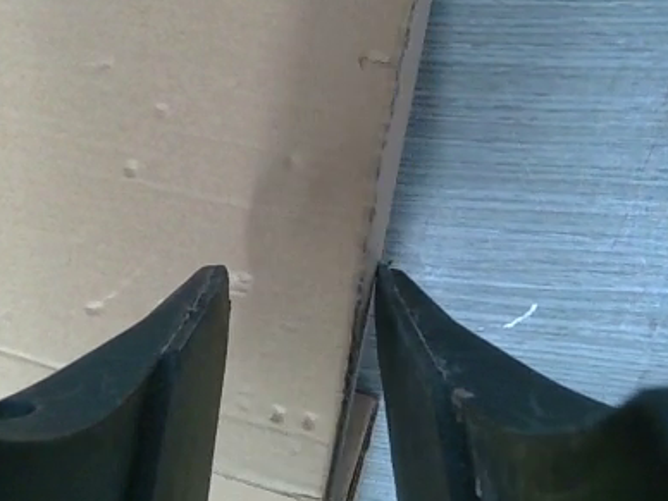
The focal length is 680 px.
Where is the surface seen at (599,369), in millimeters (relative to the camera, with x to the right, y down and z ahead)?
(81, 36, 211)

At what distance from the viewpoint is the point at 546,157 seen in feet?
0.618

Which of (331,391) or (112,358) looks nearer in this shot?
(112,358)

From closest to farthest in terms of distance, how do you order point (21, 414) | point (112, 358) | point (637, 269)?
point (21, 414)
point (112, 358)
point (637, 269)

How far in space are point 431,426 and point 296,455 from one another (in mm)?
109

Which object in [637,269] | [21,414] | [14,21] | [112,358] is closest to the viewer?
[21,414]

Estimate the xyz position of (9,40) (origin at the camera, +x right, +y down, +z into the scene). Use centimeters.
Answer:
(-8.7, -5.6, 17.3)

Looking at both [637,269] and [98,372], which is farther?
[637,269]

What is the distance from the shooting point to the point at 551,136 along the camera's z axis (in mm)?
186

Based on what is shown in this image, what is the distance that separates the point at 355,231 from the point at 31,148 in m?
0.091

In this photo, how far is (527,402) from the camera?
0.253 feet

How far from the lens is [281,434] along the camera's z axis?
18.2 cm

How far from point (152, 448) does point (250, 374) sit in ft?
0.326

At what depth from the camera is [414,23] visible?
0.159m

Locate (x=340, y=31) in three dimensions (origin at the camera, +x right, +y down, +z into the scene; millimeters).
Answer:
(1, -52, 157)

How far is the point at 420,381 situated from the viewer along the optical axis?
8.9cm

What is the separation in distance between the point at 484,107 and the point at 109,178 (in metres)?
0.103

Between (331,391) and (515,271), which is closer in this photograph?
(331,391)

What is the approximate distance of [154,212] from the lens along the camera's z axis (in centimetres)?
17.5

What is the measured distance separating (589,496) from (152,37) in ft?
0.499

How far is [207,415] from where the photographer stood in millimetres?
120

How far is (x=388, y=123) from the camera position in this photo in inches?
6.33
